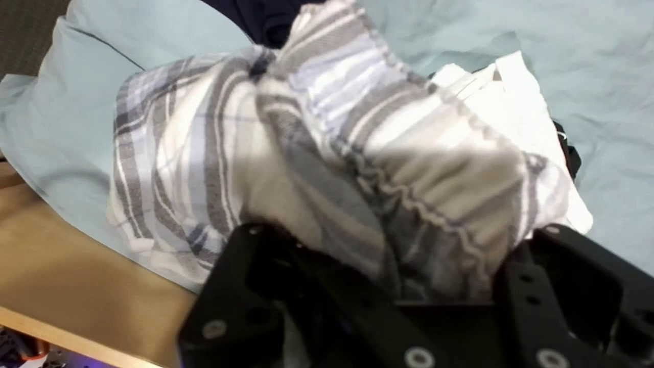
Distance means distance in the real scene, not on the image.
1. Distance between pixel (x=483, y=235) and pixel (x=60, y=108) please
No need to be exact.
From pixel (x=483, y=235) to pixel (x=60, y=108) it is 54 centimetres.
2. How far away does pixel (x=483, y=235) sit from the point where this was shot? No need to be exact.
The picture puts pixel (x=483, y=235) at a depth of 10 centimetres.
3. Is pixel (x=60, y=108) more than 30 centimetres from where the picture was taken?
Yes.
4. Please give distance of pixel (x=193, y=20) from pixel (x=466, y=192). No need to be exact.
Going straight from pixel (x=193, y=20) to pixel (x=466, y=192) covers 47 centimetres.
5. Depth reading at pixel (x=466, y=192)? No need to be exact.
The z-distance from the camera to pixel (x=466, y=192) is 10 centimetres.
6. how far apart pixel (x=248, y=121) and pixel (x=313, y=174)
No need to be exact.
The actual distance between pixel (x=248, y=121) and pixel (x=313, y=174) is close to 3 centimetres.
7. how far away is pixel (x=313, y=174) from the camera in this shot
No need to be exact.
From where the picture was taken, pixel (x=313, y=174) is about 10 centimetres away.
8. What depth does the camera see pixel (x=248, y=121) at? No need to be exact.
From the lens, pixel (x=248, y=121) is about 11 centimetres away.
